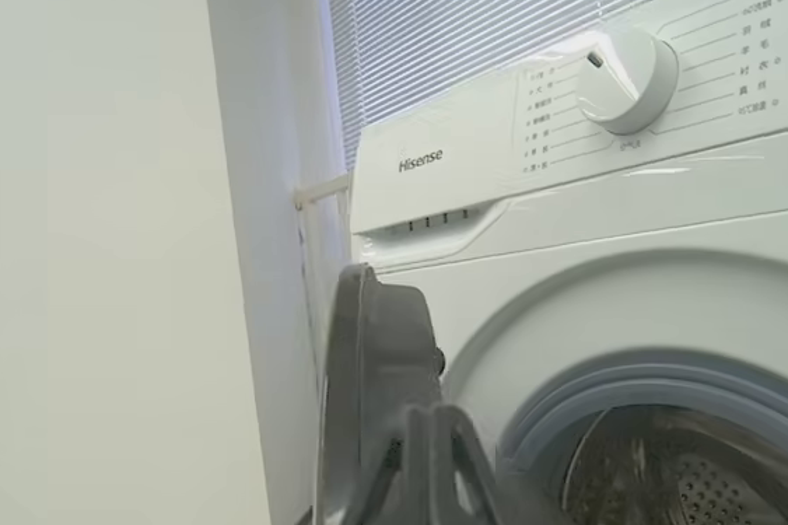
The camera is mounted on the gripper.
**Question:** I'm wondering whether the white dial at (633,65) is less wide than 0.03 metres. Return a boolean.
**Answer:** false

